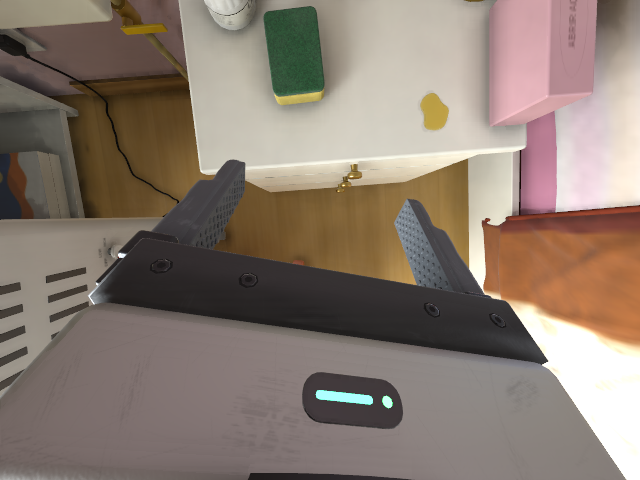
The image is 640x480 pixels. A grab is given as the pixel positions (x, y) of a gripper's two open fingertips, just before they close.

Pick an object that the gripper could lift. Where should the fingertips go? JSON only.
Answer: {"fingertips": [[263, 67], [328, 59]]}

